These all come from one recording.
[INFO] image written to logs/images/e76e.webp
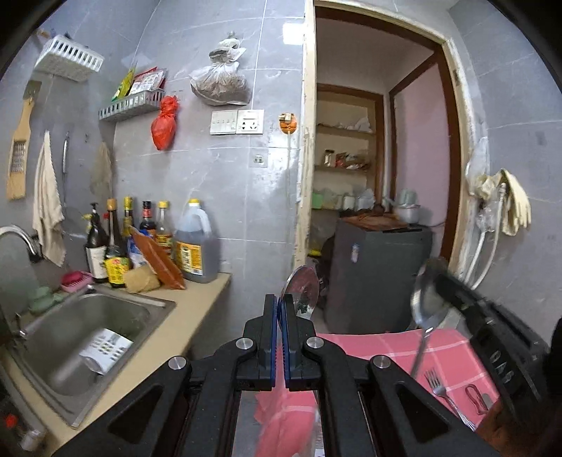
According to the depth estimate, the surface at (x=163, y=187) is 0.661 m from the camera.
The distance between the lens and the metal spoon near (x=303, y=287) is 0.138 m.
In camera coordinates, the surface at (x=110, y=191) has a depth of 0.635 m.
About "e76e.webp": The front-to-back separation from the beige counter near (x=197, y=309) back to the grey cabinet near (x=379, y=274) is 0.608 m.
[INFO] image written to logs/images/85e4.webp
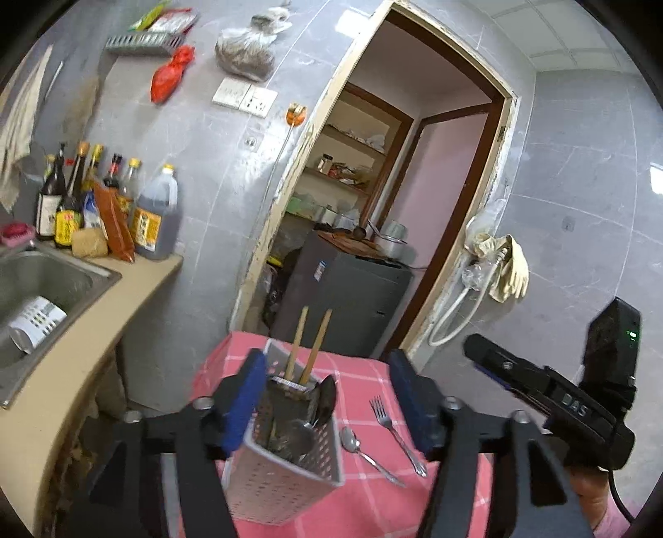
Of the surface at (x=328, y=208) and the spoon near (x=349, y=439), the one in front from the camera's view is the spoon near (x=349, y=439).
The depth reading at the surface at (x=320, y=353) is 0.530 m.
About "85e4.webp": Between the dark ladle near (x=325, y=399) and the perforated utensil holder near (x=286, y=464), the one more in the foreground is the perforated utensil holder.
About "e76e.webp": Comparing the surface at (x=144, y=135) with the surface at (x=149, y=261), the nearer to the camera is the surface at (x=149, y=261).
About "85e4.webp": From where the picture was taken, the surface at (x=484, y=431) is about 0.069 m away.
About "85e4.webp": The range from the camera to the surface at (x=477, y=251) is 0.848 m.
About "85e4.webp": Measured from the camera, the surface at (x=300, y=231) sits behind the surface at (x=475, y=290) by 1.147 m.
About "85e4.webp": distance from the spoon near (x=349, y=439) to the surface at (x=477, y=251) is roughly 0.833 m
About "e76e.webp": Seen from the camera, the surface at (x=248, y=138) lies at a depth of 0.614 m.
